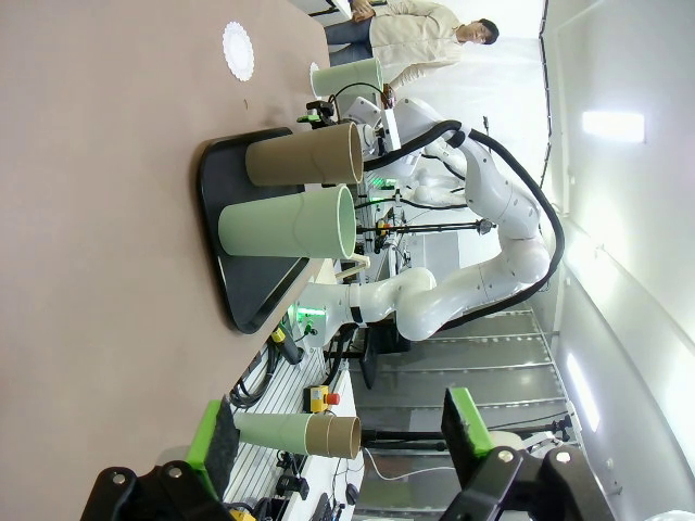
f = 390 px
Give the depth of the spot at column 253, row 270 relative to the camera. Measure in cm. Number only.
59.8
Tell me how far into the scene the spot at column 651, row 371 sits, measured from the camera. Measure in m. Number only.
1.930
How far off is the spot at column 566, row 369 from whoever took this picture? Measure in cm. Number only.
351.5
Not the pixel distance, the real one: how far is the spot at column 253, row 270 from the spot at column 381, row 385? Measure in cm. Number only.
359.5
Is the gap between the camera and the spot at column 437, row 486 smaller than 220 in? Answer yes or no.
yes
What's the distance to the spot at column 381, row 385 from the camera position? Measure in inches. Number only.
155.1
